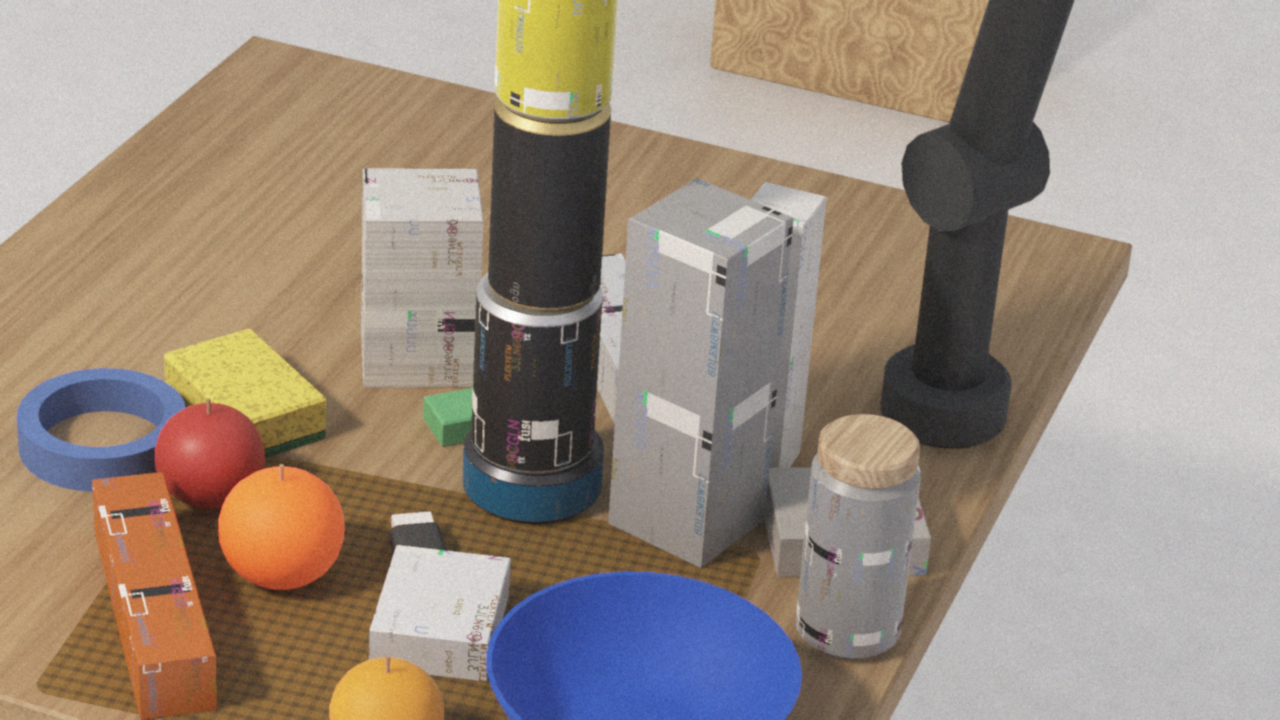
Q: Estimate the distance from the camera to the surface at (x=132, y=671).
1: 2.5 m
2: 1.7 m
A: 2
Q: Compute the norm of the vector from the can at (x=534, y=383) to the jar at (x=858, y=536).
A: 0.2 m
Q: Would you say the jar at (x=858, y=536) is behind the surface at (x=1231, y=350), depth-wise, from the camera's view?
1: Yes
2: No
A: 2
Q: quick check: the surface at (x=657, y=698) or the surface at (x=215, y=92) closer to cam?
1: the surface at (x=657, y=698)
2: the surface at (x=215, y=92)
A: 1
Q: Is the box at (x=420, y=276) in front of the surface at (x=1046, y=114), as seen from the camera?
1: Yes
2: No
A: 1
